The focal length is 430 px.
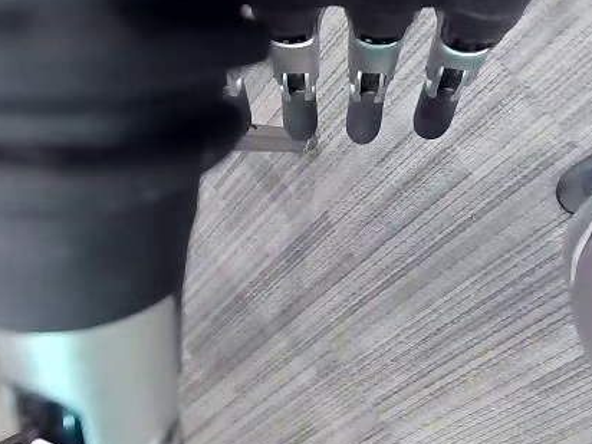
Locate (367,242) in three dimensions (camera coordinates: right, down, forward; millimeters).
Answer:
(107, 30, 650)

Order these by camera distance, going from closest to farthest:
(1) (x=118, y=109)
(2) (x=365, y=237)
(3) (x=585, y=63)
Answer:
(1) (x=118, y=109) < (3) (x=585, y=63) < (2) (x=365, y=237)

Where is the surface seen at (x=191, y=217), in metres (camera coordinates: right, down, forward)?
(-0.017, -0.001, 0.071)

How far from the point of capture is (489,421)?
23.39 inches

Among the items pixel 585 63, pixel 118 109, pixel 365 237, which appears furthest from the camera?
pixel 365 237

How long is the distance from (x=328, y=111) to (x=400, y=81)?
4.51 inches

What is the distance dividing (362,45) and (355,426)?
69.4cm

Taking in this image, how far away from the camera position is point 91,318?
66 mm

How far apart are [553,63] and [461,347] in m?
0.38

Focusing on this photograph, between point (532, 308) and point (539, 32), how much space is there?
0.33 metres

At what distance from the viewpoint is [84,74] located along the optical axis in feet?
0.15

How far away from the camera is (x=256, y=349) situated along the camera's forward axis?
0.79 meters

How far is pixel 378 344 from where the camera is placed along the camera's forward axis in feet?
2.18

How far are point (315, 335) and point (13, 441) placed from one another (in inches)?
30.55

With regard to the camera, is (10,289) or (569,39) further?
(569,39)

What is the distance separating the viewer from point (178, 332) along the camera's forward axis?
81 millimetres

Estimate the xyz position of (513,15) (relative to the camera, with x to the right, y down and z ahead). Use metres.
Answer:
(0.047, -0.045, 0.093)

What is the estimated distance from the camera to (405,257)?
0.62 m

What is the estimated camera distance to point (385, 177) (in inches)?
24.48

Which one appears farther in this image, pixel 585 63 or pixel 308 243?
pixel 308 243

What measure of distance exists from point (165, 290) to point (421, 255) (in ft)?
1.89

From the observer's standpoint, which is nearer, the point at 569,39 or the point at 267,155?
the point at 569,39

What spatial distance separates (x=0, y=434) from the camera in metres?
0.99
